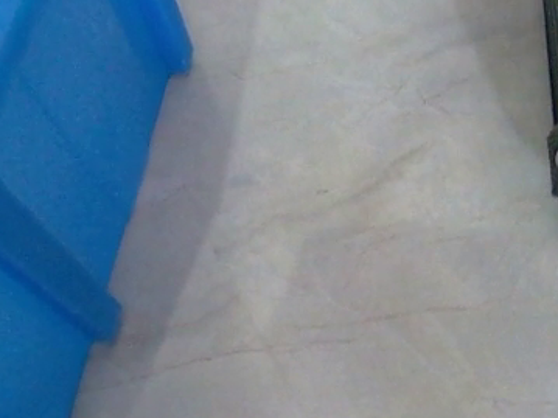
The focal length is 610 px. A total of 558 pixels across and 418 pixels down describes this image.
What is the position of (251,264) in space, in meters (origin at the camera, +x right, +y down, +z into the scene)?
(-0.011, 0.022, 0.240)

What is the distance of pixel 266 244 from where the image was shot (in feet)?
0.797

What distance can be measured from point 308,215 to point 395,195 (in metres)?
0.034

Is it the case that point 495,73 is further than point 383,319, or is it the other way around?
point 495,73

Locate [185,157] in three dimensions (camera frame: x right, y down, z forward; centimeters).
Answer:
(-4.2, -2.3, 27.2)

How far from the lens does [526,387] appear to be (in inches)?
7.89

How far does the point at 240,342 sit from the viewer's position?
22.4 centimetres

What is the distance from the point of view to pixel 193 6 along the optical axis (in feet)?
1.060

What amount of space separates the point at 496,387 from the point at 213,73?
185mm

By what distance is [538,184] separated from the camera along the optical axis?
23.6cm

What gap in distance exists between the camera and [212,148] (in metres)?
0.273

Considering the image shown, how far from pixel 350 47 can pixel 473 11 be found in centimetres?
5.5

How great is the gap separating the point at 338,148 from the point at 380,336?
8.3 centimetres

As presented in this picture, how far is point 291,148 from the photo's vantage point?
0.265 metres

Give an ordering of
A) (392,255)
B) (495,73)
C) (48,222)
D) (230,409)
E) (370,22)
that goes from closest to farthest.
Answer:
(48,222), (230,409), (392,255), (495,73), (370,22)

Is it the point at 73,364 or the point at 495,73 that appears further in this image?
the point at 495,73

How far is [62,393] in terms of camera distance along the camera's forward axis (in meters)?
0.210

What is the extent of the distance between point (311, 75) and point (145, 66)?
7.5cm

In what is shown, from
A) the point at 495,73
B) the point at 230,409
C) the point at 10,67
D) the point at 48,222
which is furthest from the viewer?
the point at 495,73

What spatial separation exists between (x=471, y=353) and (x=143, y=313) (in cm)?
12.1

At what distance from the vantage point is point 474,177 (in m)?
0.242

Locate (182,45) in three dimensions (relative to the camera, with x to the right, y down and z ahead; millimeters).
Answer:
(-45, -76, 286)

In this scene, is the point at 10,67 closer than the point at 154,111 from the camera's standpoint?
Yes
